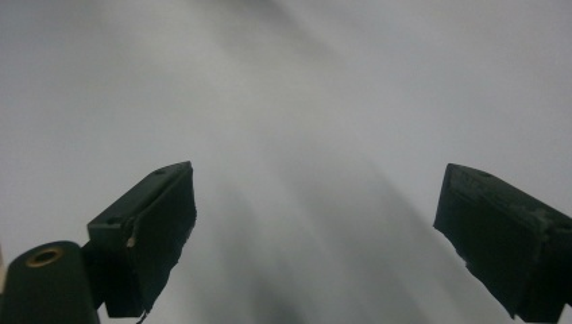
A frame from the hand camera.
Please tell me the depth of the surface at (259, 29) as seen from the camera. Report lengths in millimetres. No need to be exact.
Maybe 232 mm.

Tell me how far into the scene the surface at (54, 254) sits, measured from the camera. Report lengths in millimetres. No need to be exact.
The depth is 62 mm.

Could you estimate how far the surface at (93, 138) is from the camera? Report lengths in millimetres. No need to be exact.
Looks like 172 mm.

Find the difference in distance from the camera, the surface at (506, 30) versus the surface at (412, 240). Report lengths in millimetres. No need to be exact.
100 mm, approximately.

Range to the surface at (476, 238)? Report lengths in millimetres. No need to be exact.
It's 78 mm away.

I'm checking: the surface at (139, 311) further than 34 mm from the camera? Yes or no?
yes

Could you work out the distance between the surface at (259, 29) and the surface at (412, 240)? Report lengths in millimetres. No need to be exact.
About 188 mm, straight-line.

